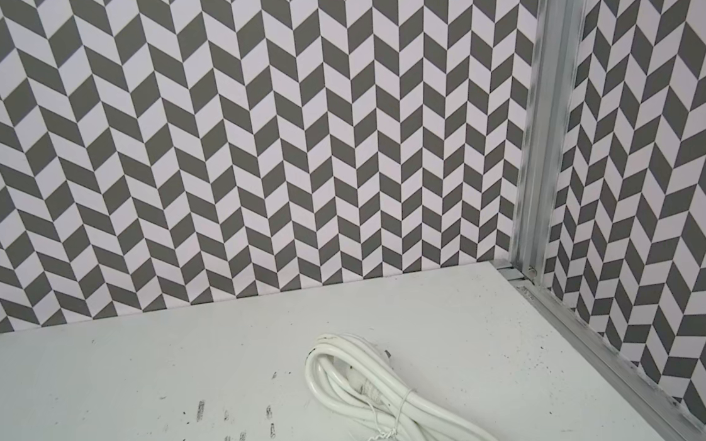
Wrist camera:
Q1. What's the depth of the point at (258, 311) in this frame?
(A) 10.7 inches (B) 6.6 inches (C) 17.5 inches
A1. C

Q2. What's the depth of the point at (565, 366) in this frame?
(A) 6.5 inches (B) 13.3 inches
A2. B

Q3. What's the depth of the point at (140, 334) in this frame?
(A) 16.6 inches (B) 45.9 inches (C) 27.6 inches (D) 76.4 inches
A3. A

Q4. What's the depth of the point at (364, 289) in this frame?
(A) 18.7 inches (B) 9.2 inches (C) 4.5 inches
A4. A

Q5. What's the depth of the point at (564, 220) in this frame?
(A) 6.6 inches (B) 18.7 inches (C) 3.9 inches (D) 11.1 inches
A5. B

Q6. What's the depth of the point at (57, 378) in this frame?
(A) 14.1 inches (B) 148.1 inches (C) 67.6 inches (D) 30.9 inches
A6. A

